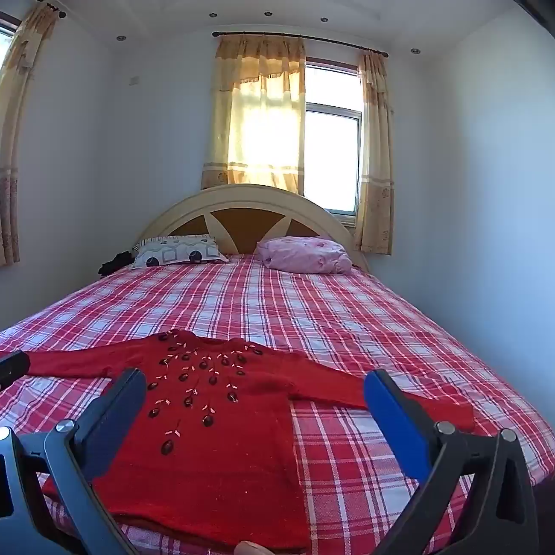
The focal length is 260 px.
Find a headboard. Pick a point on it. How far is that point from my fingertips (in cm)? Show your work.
Where the fingertips would meet: pixel (255, 365), depth ≈ 12.9 cm
Headboard: pixel (245, 214), depth ≈ 191.3 cm
Forward = object depth − fingertip depth = 191.3 − 12.9 = 178.4 cm
Right of the fingertips ≈ -5.9 cm
Down from the fingertips ≈ -62.5 cm
Straight-line distance = √(forward² + right² + down²) = √(178.4² + (-5.9)² + (-62.5)²) = 189.1 cm
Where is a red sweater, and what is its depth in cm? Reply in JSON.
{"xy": [205, 463], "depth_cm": 29.8}
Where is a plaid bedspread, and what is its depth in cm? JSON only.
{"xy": [347, 322], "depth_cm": 84.3}
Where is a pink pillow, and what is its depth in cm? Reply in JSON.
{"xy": [299, 255], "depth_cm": 154.3}
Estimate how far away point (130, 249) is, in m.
1.997
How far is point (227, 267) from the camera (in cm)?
154.8
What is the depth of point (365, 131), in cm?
166.1
